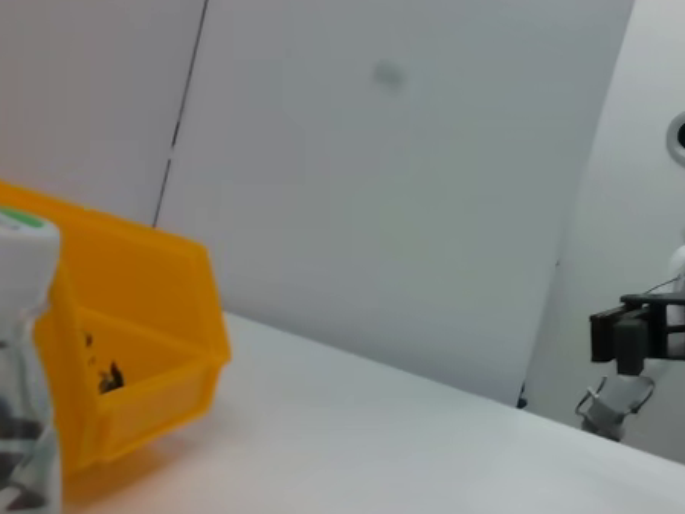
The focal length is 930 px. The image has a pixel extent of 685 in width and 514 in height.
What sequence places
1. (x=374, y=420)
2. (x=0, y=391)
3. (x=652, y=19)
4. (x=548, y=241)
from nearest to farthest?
(x=0, y=391), (x=374, y=420), (x=548, y=241), (x=652, y=19)

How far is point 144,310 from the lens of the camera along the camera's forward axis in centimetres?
57.9

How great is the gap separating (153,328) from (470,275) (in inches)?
16.18

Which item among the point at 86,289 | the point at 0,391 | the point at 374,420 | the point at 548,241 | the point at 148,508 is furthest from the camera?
the point at 548,241

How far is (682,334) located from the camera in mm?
472

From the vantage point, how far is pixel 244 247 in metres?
0.95

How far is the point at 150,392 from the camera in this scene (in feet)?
1.60

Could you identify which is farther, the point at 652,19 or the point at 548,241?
the point at 652,19

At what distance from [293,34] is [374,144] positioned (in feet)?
0.44

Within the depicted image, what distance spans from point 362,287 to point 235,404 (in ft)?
0.93

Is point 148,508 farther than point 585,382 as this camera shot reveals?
No

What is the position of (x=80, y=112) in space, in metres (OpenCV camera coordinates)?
(-0.217, -0.120, 0.778)

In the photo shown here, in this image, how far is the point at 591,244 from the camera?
2.31 metres

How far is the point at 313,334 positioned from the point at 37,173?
0.33m

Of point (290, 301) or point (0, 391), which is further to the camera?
point (290, 301)

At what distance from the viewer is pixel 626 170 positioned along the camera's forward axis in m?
2.28

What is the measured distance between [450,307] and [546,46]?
26.7 cm

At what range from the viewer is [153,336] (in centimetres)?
57.3

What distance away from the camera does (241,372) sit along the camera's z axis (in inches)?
29.62

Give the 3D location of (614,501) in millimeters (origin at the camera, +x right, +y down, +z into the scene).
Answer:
(196, 177, 676)

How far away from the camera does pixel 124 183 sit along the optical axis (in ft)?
2.91

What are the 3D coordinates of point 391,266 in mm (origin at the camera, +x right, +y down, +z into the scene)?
(49, 9, 923)

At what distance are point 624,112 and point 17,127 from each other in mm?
1832
